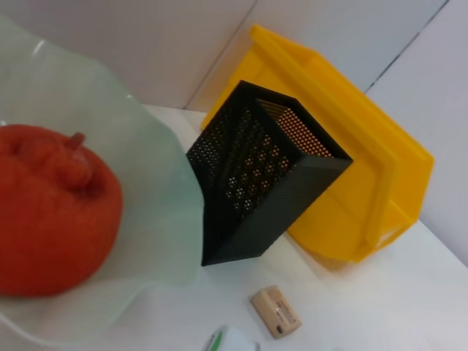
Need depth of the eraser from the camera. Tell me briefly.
29.8 cm from the camera.

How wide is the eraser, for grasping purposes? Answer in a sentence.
It's about 2.3 cm across.

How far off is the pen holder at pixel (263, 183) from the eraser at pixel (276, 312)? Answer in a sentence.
I get 8.9 cm.

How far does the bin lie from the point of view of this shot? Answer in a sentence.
The bin sits about 36.6 cm away.

